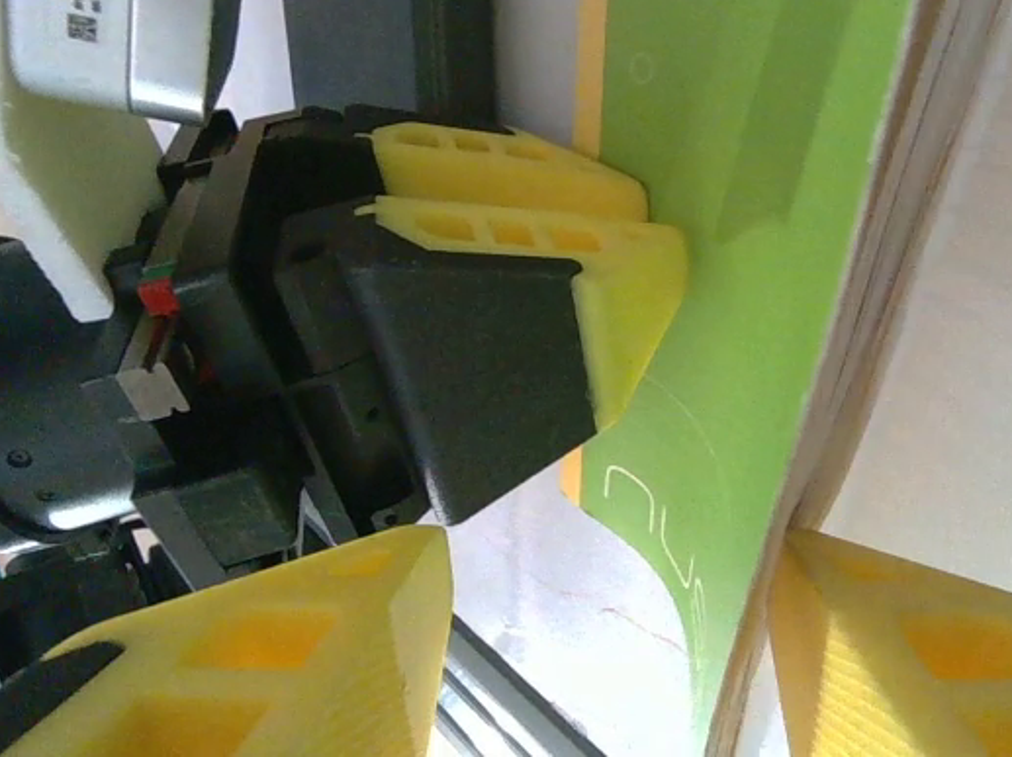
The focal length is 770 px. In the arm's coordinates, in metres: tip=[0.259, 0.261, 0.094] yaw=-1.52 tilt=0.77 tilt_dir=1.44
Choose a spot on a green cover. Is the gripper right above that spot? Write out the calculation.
Green cover: pixel (760, 53)
Spot straight below the gripper: (888, 369)
Error right in the picture ~ -0.029 m
Error up in the picture ~ 0.057 m
Picture right, in the arm's axes = (cos(yaw), sin(yaw)) = (cos(-1.52), sin(-1.52)) = (0.051, -0.999)
Picture up, in the arm's axes = (-sin(yaw), cos(yaw)) = (0.999, 0.051)
Move = error right * picture right + error up * picture up = -0.029 * (0.051, -0.999) + 0.057 * (0.999, 0.051) = (0.055, 0.032) m
New position = tip + move = (0.259, 0.261) + (0.055, 0.032) = (0.314, 0.293) m
Length of the move = sqrt(0.055**2 + 0.032**2) = 0.064 m
Lined up (within 0.02 m)? 0.064 >= 0.02, so no
